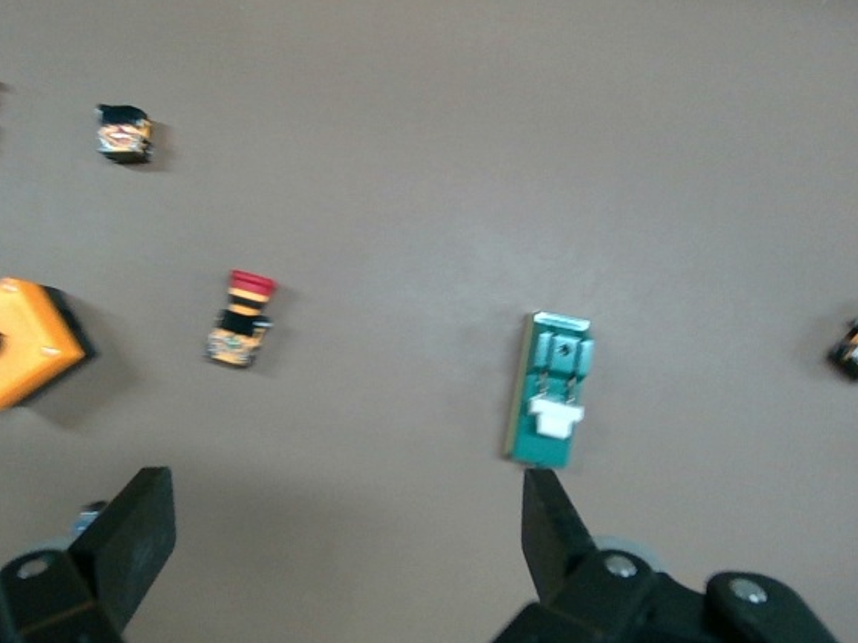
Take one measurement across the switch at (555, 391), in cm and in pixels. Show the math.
Actual size ≈ 5.2 cm
Opposite edges: (514, 384), (579, 396)
Size in pixels = sqrt((579 - 514)^2 + (396 - 384)^2) = 66 px
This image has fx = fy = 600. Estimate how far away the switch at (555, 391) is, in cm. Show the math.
Distance from the camera = focal length * actual size / size in pixels = 600 * 5.2 / 66 = 47.3 cm
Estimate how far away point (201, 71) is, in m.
0.53
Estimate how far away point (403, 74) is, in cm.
52.9
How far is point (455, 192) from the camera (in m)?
0.52
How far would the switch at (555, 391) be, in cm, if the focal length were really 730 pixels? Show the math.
Distance from the camera = focal length * actual size / size in pixels = 730 * 5.2 / 66 = 57.5 cm
